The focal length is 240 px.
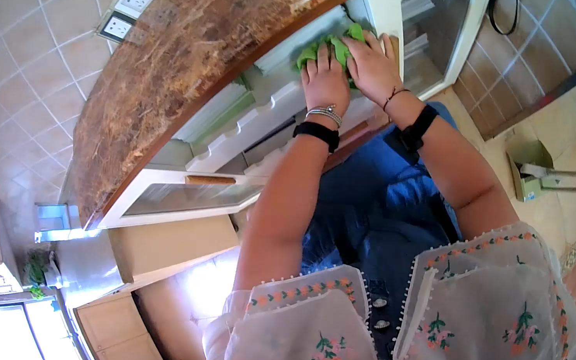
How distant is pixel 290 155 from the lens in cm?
33.6

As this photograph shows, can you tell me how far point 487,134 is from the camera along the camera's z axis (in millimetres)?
760

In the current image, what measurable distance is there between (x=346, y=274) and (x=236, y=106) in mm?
426

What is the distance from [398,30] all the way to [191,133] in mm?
522

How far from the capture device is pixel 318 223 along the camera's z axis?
0.618 metres

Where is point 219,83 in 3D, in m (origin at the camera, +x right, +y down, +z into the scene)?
(-0.097, -0.139, 0.313)

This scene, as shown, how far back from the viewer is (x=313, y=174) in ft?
1.119

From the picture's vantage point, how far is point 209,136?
567 millimetres

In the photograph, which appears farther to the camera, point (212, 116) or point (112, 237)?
point (112, 237)

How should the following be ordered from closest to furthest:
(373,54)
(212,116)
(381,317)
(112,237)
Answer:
1. (381,317)
2. (373,54)
3. (212,116)
4. (112,237)

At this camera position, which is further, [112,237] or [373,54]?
[112,237]

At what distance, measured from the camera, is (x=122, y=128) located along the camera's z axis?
1.286 feet

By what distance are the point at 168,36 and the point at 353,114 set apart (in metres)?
0.625

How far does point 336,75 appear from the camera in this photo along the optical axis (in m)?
0.366

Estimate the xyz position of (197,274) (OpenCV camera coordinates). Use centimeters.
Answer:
(-64.8, 68.0, 154.2)

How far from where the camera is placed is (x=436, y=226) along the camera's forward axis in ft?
1.378

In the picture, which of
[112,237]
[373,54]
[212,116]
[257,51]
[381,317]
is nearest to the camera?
[381,317]

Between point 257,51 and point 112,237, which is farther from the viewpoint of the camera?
point 112,237

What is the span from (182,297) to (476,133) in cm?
215.6

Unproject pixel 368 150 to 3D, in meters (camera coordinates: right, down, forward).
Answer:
(0.252, -0.093, 0.713)

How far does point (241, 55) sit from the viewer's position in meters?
0.281

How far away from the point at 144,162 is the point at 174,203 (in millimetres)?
538

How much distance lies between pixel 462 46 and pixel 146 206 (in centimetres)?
118.7
